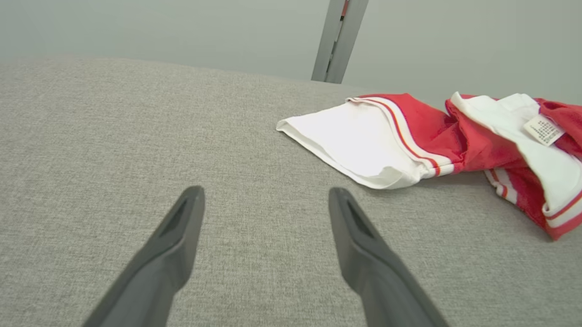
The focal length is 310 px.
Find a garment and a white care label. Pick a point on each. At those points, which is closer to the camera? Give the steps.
Garment: at (385, 138), depth ≈ 27.8 cm
White care label: at (543, 128), depth ≈ 25.1 cm
Compare the depths: 25.1 < 27.8
Closer to the camera: white care label
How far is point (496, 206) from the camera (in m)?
0.246
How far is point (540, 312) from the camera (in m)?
0.181
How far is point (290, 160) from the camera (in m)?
0.255
